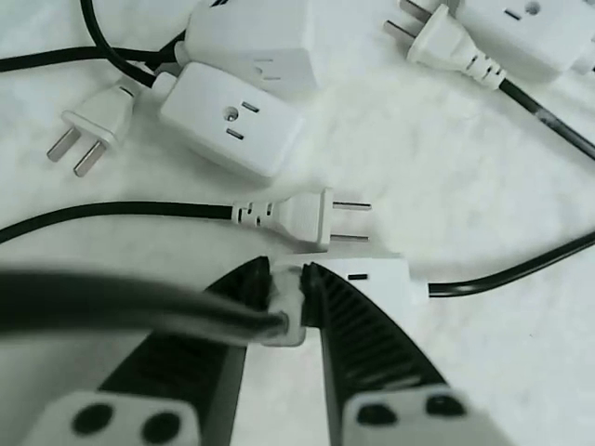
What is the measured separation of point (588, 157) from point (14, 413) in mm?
243

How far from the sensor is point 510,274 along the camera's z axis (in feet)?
0.527

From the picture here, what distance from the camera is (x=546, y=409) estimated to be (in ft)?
0.512

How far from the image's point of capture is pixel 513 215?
0.169 meters

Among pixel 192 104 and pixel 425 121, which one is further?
pixel 425 121

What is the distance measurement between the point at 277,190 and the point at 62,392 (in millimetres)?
109

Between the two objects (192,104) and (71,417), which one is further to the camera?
(192,104)

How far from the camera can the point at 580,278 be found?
0.541 feet

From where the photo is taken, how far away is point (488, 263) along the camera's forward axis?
0.543 feet

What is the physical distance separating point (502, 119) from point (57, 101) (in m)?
0.186

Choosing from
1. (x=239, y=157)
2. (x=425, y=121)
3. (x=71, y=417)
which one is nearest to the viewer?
(x=71, y=417)

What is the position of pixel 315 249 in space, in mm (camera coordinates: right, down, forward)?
(9, 13, 163)

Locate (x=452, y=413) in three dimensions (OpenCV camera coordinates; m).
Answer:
(0.028, 0.034, 0.074)

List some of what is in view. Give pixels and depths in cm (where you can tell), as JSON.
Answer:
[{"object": "white plug", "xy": [286, 315]}, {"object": "white socket", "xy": [377, 278], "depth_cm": 15.4}, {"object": "spare plug", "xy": [297, 218], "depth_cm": 16.1}]

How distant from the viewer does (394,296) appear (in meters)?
0.153

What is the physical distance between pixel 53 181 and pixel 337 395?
5.67 inches

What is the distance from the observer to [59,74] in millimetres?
180

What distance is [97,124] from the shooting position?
168mm
